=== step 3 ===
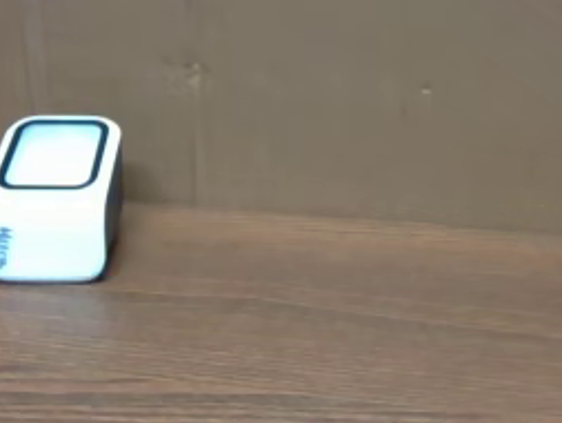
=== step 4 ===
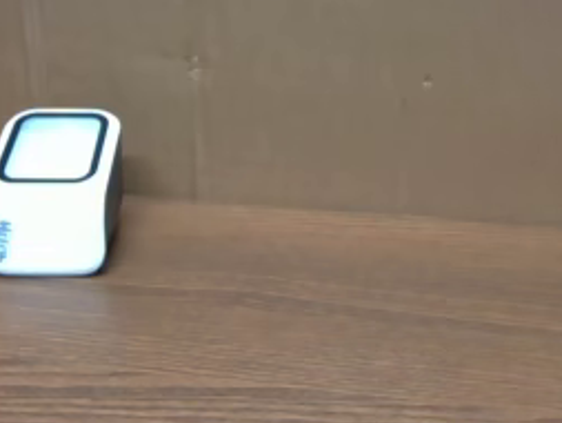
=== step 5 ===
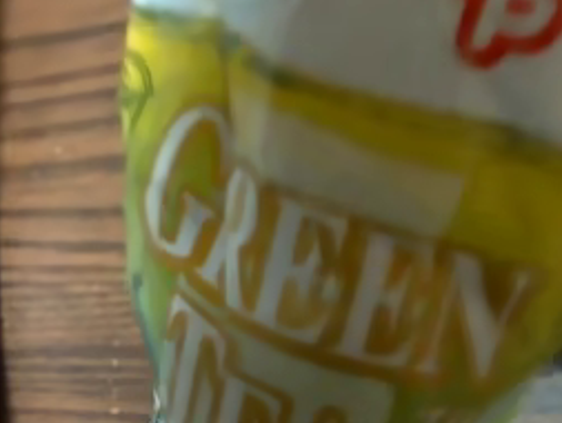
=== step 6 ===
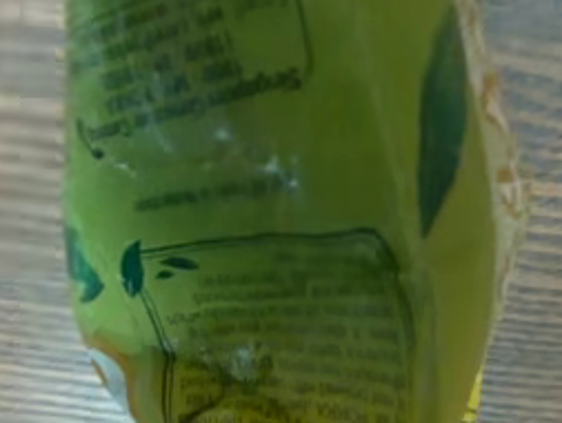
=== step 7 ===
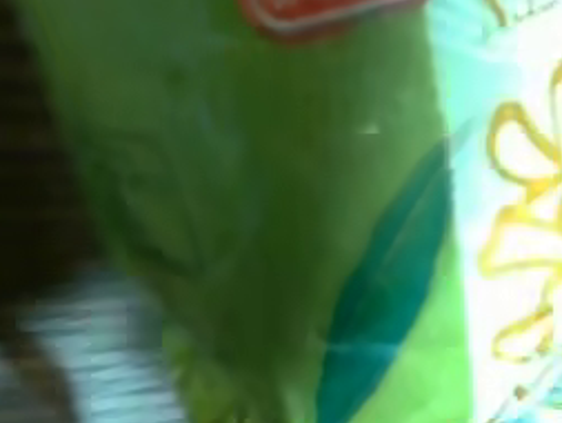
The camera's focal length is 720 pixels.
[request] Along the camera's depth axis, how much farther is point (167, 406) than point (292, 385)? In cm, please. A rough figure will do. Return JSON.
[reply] {"answer_cm": 4}
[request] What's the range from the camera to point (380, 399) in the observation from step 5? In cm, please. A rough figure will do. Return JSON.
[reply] {"answer_cm": 7}
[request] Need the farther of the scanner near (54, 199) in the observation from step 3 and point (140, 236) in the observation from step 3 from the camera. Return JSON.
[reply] {"answer": "point (140, 236) in the observation from step 3"}
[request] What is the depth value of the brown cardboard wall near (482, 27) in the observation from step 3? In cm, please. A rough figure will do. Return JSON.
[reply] {"answer_cm": 57}
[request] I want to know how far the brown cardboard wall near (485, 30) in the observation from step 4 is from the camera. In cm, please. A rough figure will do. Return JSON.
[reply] {"answer_cm": 57}
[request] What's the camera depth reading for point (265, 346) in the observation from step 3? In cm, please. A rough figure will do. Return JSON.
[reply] {"answer_cm": 46}
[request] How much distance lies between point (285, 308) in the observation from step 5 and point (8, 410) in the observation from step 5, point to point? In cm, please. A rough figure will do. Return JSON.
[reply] {"answer_cm": 10}
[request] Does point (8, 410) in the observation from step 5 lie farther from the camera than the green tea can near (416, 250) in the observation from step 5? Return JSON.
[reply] {"answer": true}
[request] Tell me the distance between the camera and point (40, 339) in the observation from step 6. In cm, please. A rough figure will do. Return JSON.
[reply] {"answer_cm": 16}
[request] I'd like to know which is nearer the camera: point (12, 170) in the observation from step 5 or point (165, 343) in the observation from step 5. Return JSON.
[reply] {"answer": "point (165, 343) in the observation from step 5"}
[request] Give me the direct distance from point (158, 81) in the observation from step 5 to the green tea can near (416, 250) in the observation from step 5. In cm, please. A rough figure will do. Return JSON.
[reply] {"answer_cm": 3}
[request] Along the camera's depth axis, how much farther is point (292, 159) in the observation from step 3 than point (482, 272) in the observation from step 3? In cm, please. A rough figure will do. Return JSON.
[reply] {"answer_cm": 9}
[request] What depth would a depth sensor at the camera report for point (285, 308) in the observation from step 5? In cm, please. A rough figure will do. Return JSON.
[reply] {"answer_cm": 7}
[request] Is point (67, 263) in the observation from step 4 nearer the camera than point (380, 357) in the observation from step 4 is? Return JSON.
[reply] {"answer": false}
